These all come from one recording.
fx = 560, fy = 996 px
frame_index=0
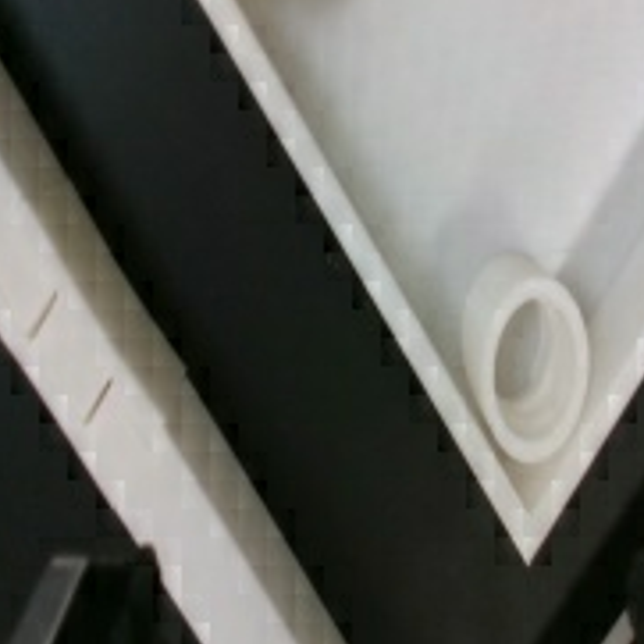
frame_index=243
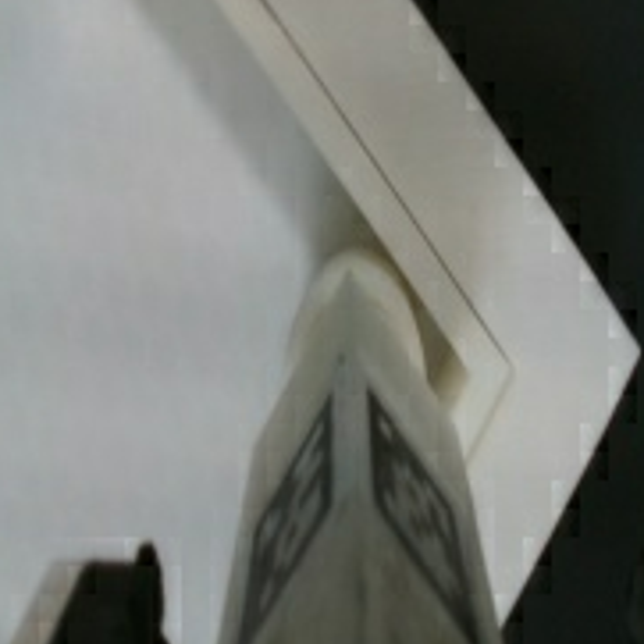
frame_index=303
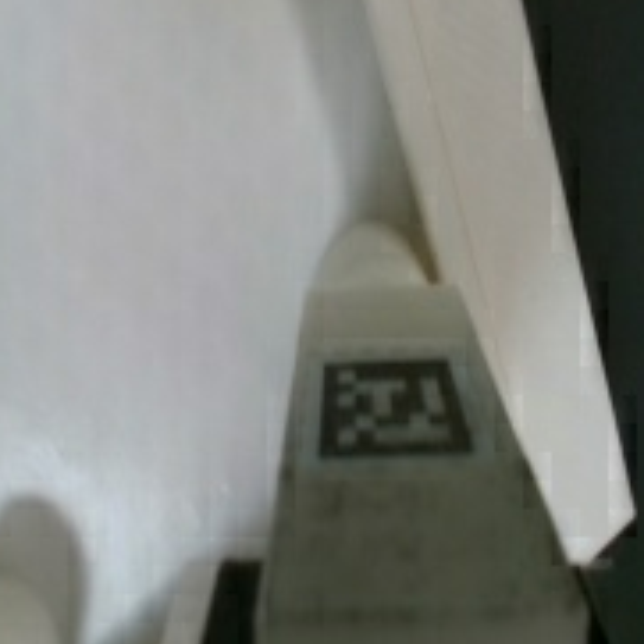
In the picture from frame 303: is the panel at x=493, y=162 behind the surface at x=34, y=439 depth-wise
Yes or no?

no

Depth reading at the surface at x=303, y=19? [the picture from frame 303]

134 mm

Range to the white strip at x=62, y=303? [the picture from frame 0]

163 mm

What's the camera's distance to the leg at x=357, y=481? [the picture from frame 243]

70 mm

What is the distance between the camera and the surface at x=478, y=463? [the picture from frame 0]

168 mm

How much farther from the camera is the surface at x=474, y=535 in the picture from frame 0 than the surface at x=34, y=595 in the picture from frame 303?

46 mm

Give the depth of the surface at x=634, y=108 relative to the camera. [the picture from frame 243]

144 mm

